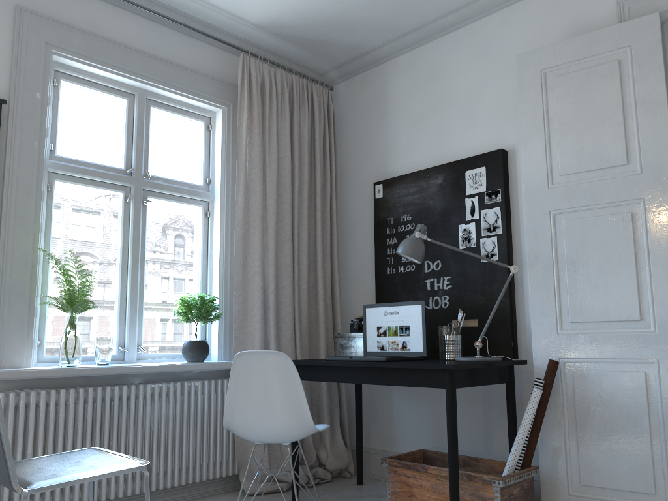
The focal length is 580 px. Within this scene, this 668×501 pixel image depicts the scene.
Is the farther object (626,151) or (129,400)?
(129,400)

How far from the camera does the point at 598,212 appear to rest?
2.73 metres

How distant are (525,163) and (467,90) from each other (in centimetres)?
75

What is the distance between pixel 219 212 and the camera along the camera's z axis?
3620 mm

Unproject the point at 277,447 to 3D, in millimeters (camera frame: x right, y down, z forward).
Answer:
(-333, 1099, 3417)

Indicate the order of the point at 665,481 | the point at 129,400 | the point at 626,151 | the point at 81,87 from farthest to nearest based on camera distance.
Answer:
1. the point at 81,87
2. the point at 129,400
3. the point at 626,151
4. the point at 665,481

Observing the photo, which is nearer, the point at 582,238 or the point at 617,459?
the point at 617,459

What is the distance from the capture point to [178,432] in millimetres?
3101

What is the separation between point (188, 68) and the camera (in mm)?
3536

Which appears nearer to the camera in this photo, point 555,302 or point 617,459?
point 617,459

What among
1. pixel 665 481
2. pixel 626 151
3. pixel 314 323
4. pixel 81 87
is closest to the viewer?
pixel 665 481

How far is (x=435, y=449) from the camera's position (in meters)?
3.39

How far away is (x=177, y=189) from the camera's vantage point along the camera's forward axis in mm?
3505

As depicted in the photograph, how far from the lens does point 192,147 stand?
144 inches

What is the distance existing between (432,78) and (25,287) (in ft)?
8.57

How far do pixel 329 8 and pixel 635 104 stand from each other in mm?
1789

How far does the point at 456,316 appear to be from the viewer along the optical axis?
330 cm

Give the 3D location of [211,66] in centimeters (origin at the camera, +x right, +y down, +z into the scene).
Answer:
(-78, -124, 369)

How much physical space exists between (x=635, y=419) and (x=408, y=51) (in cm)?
257

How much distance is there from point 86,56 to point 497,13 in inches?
91.1

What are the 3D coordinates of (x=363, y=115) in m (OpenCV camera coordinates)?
(0.20, -1.02, 4.06)

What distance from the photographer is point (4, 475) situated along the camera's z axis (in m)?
1.70

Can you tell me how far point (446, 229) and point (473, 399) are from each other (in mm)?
984
